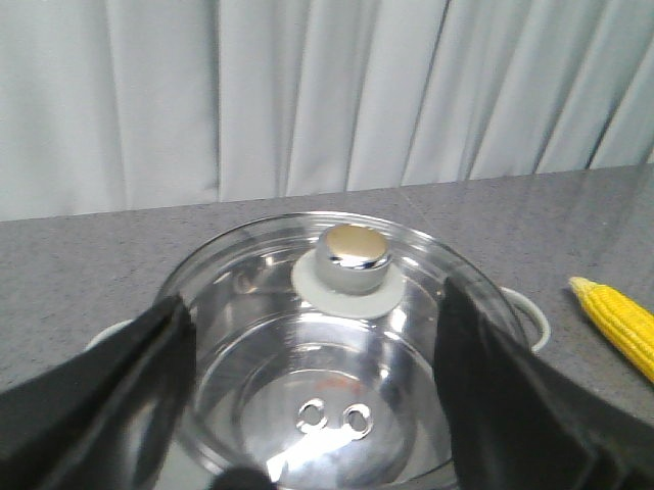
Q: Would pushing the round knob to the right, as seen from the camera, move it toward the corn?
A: yes
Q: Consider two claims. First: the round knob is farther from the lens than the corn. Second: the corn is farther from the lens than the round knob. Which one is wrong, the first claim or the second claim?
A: the first claim
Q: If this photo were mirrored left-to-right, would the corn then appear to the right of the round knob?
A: no
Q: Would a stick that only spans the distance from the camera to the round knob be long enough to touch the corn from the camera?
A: no
